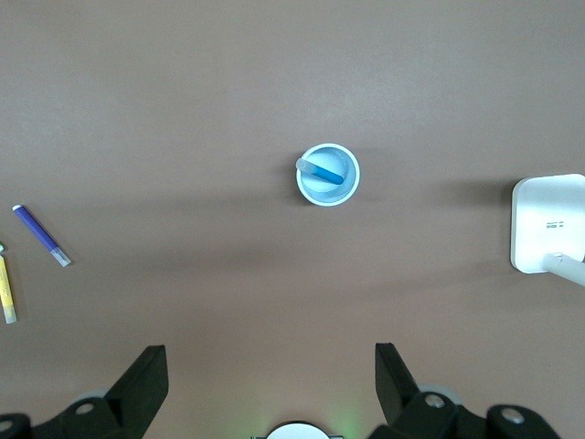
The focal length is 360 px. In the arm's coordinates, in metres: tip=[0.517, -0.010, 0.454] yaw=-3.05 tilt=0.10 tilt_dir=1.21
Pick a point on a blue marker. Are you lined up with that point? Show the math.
Blue marker: at (324, 172)
Spot straight below the gripper: (297, 201)
Gap right in the image ≈ 0.044 m
Gap up in the image ≈ 0.053 m
Image right, in the arm's axes = (cos(yaw), sin(yaw)) = (cos(-3.05), sin(-3.05)) = (-0.996, -0.091)
Image up, in the arm's axes = (-sin(yaw), cos(yaw)) = (0.091, -0.996)
Move = gap right · image right + gap up · image up = 0.044 · (-0.996, -0.091) + 0.053 · (0.091, -0.996) = (-0.039, -0.057) m
Target = tip + move = (0.517, -0.010) + (-0.039, -0.057) = (0.478, -0.067) m
Distance to move = √((-0.039)² + (-0.057)²) = 0.069 m
Lined up (within 0.02 m)? 0.069 ≥ 0.02, so no
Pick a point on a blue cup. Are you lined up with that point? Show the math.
Blue cup: at (353, 183)
Spot straight below the gripper: (297, 201)
Gap right in the image ≈ 0.083 m
Gap up in the image ≈ 0.040 m
Image right, in the arm's axes = (cos(yaw), sin(yaw)) = (cos(-3.05), sin(-3.05)) = (-0.996, -0.091)
Image up, in the arm's axes = (-sin(yaw), cos(yaw)) = (0.091, -0.996)
Move = gap right · image right + gap up · image up = 0.083 · (-0.996, -0.091) + 0.040 · (0.091, -0.996) = (-0.079, -0.047) m
Target = tip + move = (0.517, -0.010) + (-0.079, -0.047) = (0.438, -0.057) m
Distance to move = √((-0.079)² + (-0.047)²) = 0.092 m
Lined up (within 0.02 m)? 0.092 ≥ 0.02, so no
